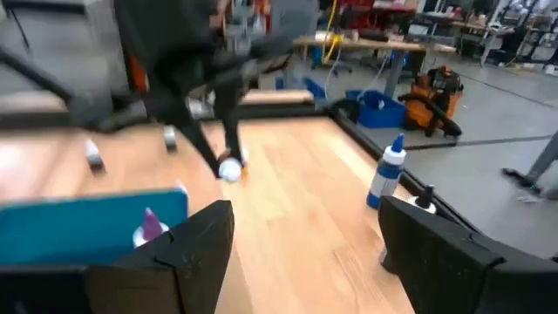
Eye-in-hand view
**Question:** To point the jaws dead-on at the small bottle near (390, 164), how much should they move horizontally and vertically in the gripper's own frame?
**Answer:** 5.5 inches right; 3.5 inches down

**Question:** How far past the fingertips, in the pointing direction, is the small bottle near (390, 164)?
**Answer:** Around 10.4 inches

